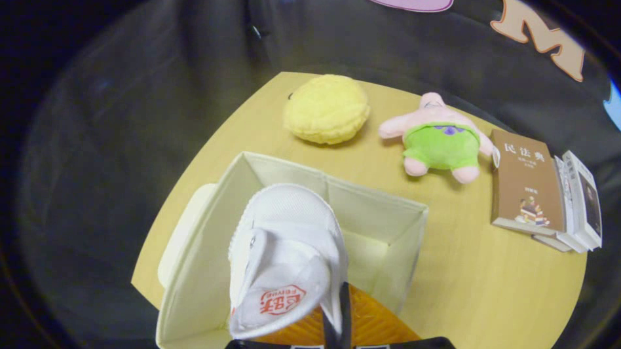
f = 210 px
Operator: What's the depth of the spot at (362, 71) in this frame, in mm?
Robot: ~656 mm
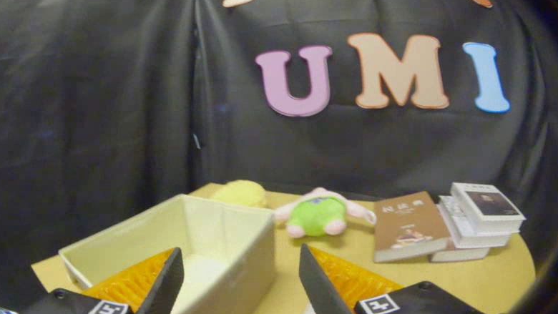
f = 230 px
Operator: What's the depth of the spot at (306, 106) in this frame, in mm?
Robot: ~934 mm
